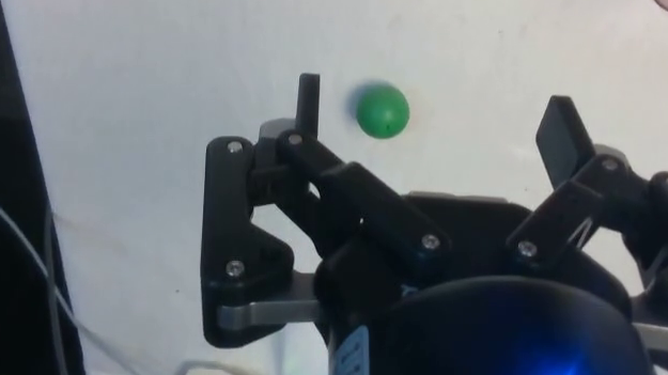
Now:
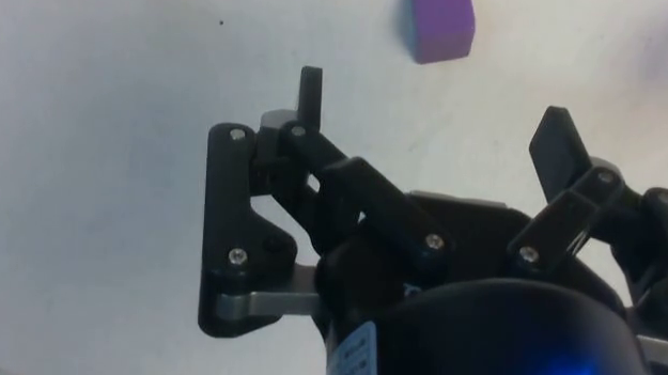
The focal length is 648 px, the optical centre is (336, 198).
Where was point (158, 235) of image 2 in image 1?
[188, 110]
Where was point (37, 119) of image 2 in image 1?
[91, 8]
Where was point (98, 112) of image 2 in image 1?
[138, 1]
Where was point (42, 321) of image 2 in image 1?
[98, 189]
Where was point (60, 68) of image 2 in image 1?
out of view
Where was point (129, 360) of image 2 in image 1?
[170, 225]
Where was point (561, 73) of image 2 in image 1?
out of view
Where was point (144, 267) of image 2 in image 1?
[178, 139]
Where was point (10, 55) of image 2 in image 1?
out of view
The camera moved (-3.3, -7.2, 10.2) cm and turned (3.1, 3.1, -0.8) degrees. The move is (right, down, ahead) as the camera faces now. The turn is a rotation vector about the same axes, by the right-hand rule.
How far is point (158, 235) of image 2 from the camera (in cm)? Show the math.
In image 1: (188, 110)
Lens distortion: small
With the camera's turn undone = (188, 110) rotated by (-3.1, -3.1, 0.8) degrees = (153, 142)
Disparity in y = 142 - 235 = -93 px
Pixels from centre = 142 - 198 = -56 px
Depth = (focal length * move down - pixels from centre * move ahead) / disparity = (648 * (-7.2) - (-56) * 10.2) / (-93) = (-4665.6 - (-571.2)) / (-93) = -4094.4 / (-93) = 44.0 cm
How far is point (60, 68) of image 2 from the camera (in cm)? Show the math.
In image 1: out of view, so can't triangulate
Depth ≈ 37.3 cm
